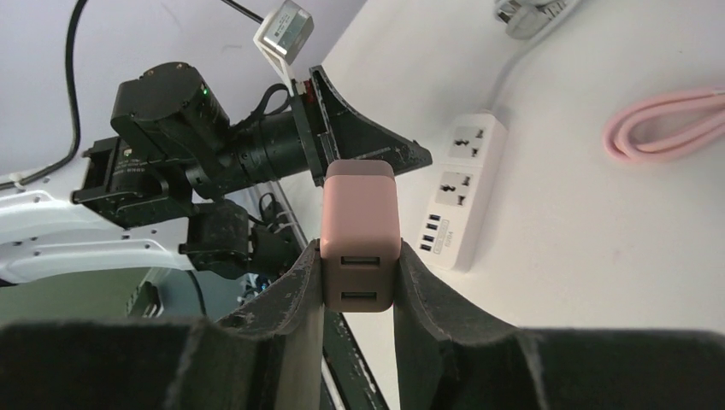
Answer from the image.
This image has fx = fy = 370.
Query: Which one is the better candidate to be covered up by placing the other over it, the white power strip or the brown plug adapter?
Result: The brown plug adapter
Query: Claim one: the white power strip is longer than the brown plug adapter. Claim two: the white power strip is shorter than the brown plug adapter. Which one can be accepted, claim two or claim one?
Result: Claim one
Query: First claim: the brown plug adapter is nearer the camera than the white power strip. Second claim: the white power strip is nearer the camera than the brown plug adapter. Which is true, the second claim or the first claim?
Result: The first claim
